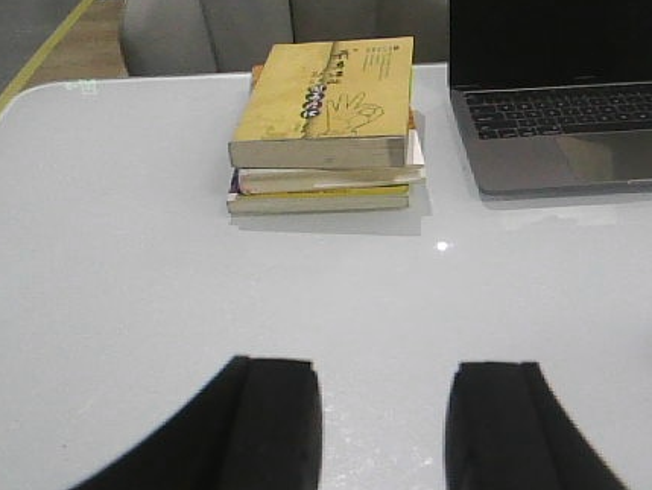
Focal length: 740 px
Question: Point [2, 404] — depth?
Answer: 48.0 centimetres.

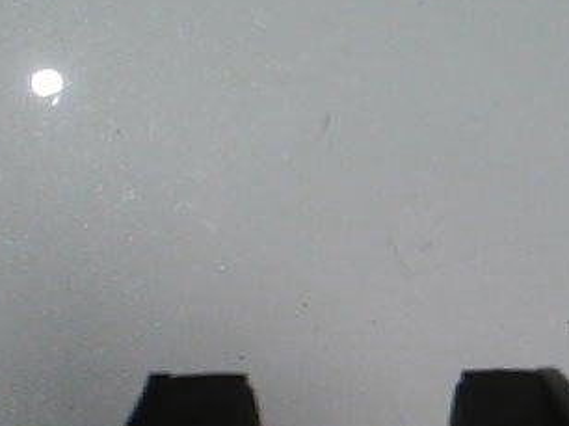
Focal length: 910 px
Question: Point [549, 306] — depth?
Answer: 32.4 centimetres.

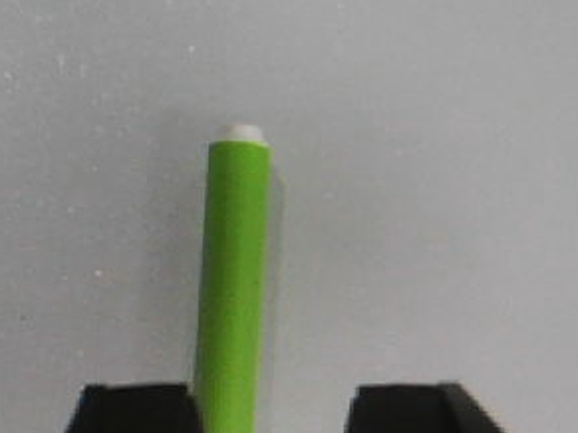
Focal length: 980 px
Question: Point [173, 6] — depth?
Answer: 26.0 centimetres.

